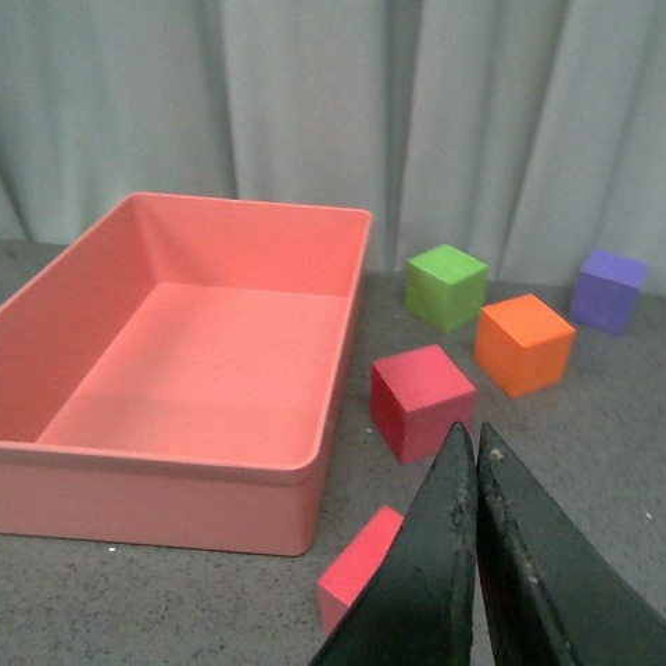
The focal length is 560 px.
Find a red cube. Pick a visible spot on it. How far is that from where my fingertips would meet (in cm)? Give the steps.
Where the fingertips would meet: at (468, 441), depth ≈ 10.2 cm
Red cube: at (357, 572), depth ≈ 29.1 cm
Forward = object depth - fingertip depth = 29.1 - 10.2 = 18.9 cm
Right of the fingertips ≈ -3.9 cm
Down from the fingertips ≈ 10.3 cm
Straight-line distance = sqrt(forward^2 + right^2 + down^2) = sqrt(18.9^2 + (-3.9)^2 + 10.3^2) = 21.9 cm
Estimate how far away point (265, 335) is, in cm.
54.3
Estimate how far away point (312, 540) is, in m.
0.36
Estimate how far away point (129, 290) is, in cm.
54.3
